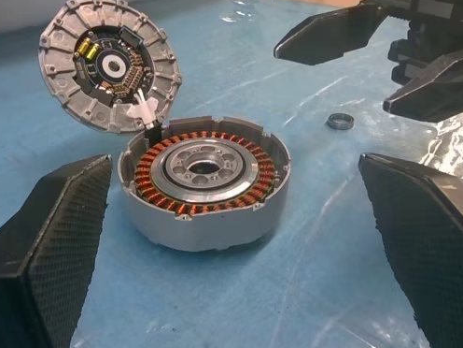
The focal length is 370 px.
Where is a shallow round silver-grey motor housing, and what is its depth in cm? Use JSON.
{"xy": [199, 187], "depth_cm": 18.3}
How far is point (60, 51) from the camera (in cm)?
20.9
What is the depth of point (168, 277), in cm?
18.1
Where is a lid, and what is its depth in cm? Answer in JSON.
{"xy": [104, 53], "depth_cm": 22.5}
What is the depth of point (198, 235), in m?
0.167
